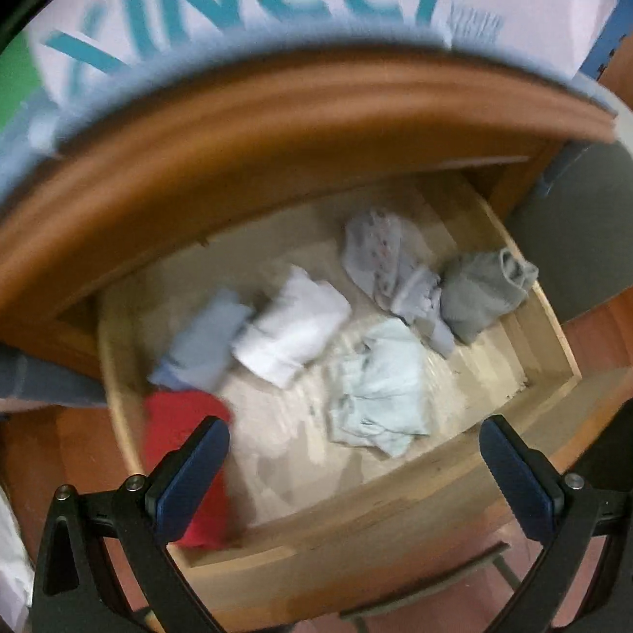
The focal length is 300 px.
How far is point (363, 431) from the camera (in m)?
0.22
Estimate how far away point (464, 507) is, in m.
0.14
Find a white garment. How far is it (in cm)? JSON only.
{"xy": [308, 310], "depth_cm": 22.3}
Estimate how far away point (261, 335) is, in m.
0.21
